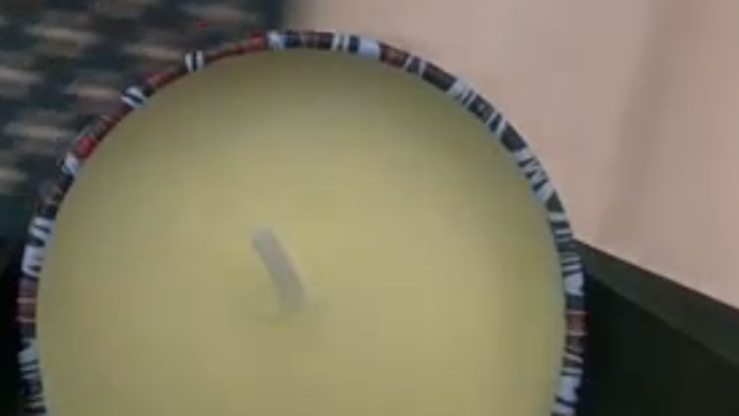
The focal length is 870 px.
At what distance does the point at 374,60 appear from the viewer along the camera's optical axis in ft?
0.306

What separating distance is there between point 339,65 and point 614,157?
0.669 feet

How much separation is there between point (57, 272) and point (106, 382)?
12 mm

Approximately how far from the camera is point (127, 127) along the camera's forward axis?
3.50 inches

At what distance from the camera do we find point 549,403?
96 mm

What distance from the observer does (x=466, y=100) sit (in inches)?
3.71

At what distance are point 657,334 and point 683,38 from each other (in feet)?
0.695

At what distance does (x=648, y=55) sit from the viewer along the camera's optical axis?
0.280m

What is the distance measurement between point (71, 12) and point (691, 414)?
0.101 metres

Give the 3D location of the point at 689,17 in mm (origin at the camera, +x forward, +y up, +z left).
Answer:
(279, 58, -95)

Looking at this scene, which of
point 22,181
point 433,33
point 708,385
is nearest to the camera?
point 708,385

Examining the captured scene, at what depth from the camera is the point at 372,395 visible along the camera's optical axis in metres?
0.093

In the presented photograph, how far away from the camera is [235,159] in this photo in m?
0.091

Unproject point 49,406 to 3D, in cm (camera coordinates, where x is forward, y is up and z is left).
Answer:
(8.7, -2.0, 3.3)

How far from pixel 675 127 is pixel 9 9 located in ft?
0.699

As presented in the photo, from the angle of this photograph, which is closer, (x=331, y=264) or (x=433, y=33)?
(x=331, y=264)

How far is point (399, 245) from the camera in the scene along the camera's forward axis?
9.4 cm

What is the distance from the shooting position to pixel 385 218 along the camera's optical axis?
0.306ft

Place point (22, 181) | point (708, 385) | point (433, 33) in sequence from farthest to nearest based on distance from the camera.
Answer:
point (433, 33), point (22, 181), point (708, 385)

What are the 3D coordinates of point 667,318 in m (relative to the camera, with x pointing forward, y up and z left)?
(0.088, -0.010, -0.027)

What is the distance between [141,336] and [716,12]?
0.241m

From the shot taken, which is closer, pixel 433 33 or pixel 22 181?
pixel 22 181
